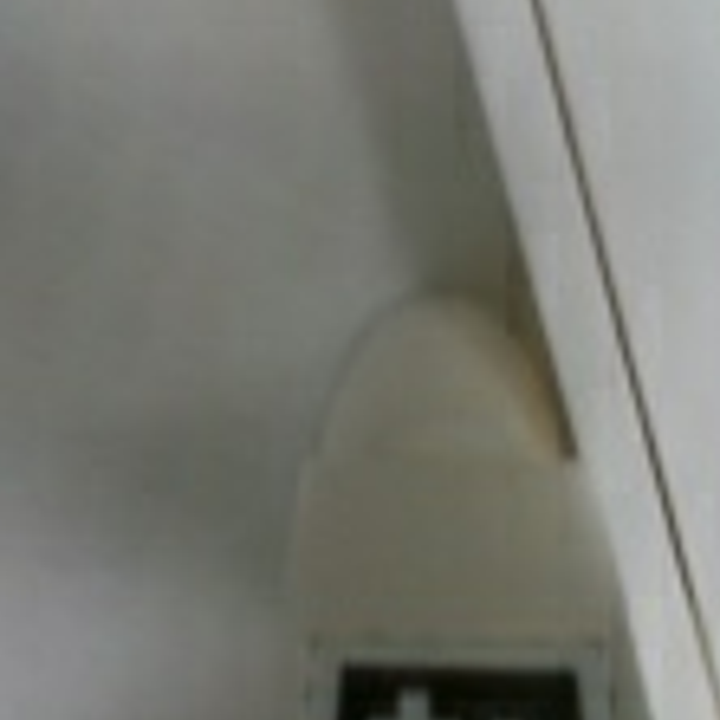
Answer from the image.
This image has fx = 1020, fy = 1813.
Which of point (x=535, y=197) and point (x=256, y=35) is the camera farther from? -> Point (x=256, y=35)
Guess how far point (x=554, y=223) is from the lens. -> Approx. 10.4 cm
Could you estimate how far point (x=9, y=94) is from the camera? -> Approx. 13.1 cm
